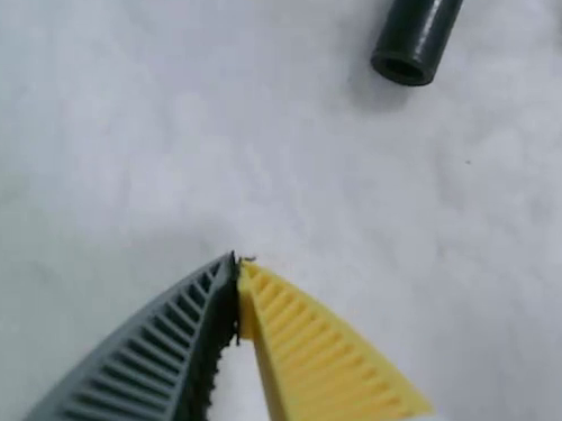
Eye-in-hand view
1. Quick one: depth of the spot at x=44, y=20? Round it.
~15 cm
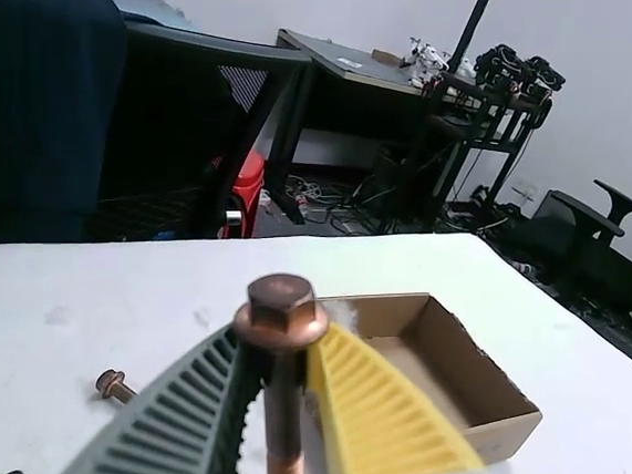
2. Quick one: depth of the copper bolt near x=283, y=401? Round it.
~12 cm
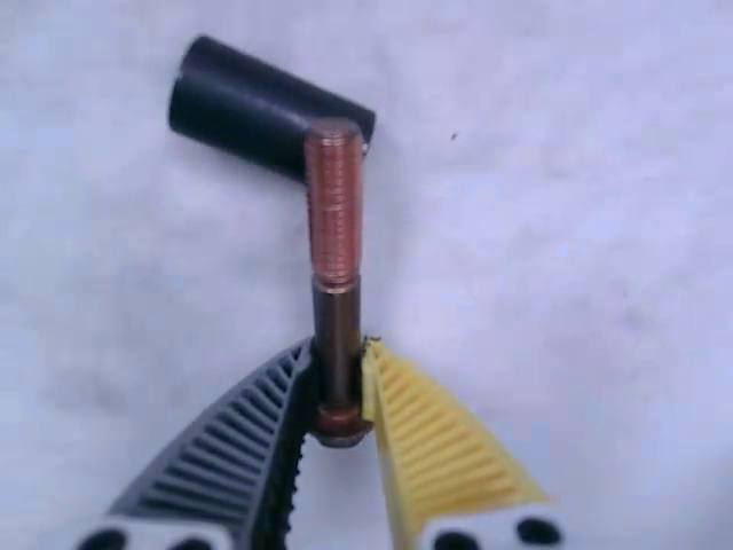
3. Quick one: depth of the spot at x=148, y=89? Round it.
~11 cm
